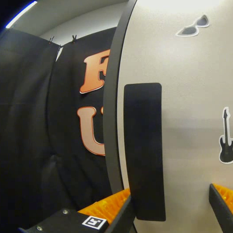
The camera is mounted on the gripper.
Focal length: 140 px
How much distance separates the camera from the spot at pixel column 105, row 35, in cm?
The camera is 87.0 centimetres from the spot at pixel column 105, row 35.

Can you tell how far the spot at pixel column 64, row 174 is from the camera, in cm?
The spot at pixel column 64, row 174 sits about 86.0 centimetres away.

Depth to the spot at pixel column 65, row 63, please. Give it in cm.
Maybe 97.2 centimetres.

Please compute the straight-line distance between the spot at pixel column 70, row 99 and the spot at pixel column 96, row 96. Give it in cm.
I'd say 20.4 centimetres.

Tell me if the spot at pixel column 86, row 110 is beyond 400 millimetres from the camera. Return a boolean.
True

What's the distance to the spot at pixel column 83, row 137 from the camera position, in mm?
It's 822 millimetres away.

